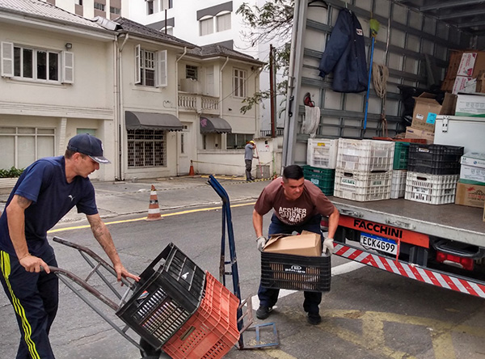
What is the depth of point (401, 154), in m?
5.227
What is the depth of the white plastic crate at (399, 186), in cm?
533.2
